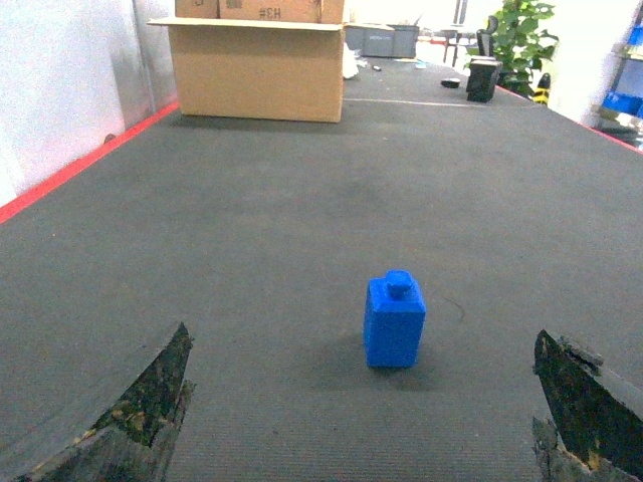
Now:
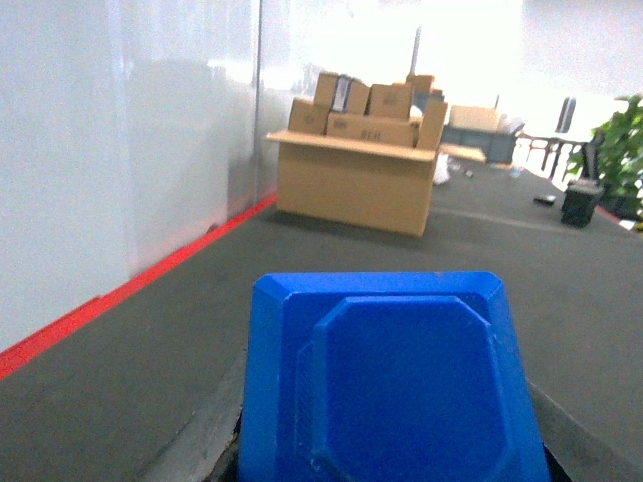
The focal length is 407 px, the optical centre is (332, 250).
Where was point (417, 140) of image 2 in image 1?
[321, 16]
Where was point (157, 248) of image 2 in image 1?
[45, 159]
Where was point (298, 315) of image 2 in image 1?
moved
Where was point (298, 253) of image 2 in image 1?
[213, 149]
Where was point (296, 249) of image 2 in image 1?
[210, 146]
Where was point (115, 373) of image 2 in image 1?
[26, 277]
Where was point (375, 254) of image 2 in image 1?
[294, 141]
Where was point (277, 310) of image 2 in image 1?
moved
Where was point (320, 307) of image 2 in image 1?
moved
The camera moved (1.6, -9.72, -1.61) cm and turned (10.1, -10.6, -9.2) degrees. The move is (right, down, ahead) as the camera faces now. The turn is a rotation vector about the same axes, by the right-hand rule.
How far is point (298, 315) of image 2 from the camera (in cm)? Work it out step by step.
In image 1: it moved, so can't triangulate
Depth by eye ≈ 6.8 cm
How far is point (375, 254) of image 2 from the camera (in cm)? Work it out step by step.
In image 1: (294, 141)
Lens distortion: small
With the camera's turn undone = (294, 141) rotated by (-10.1, 10.6, 9.2) degrees = (381, 216)
Shift in y = 216 − 254 = -38 px
Pixels from centre = 216 − 250 = -34 px
Depth = (focal length × move down − pixels from centre × move ahead) / shift = (407 × (-9.72) − (-34) × (-1.61)) / (-38) = (-3956.04 − 54.74) / (-38) = -4010.78 / (-38) = 105.5 cm
